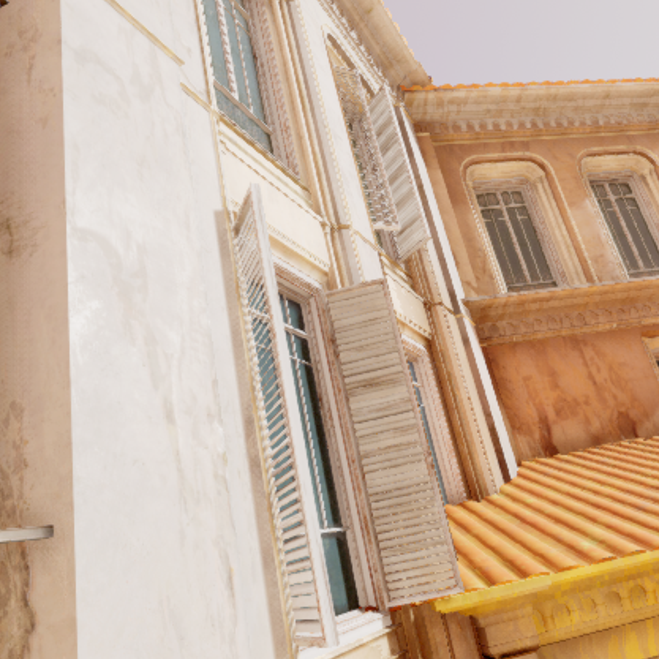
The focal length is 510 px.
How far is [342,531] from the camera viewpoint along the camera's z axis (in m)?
3.60

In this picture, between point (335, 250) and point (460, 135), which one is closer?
point (335, 250)

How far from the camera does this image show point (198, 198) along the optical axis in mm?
3046

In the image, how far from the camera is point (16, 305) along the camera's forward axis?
6.37 feet

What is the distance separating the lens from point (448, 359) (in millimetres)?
6266

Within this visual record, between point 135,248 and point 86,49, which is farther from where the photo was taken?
point 86,49

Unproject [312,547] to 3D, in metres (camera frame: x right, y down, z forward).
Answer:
(-0.08, 1.02, 2.24)

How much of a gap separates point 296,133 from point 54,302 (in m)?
4.00

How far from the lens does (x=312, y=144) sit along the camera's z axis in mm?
5303

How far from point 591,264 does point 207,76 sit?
22.9ft

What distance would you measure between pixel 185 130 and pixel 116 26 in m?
0.55

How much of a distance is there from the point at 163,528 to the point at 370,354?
2605 millimetres

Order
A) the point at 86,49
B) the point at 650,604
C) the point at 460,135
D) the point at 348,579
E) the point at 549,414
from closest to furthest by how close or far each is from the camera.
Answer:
the point at 86,49, the point at 348,579, the point at 650,604, the point at 549,414, the point at 460,135

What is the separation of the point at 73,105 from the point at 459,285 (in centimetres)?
599

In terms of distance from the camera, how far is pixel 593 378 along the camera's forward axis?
7.53m

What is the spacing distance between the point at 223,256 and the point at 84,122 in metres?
0.91

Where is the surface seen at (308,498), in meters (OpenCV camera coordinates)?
(-0.09, 0.82, 2.35)

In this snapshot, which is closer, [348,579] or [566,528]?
[348,579]

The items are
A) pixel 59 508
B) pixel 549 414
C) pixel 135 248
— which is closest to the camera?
pixel 59 508

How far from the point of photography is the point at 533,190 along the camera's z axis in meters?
9.35

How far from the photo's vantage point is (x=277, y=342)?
2.71 metres

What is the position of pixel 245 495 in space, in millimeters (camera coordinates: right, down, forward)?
(-394, 796, 2335)

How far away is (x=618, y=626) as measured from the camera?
154 inches
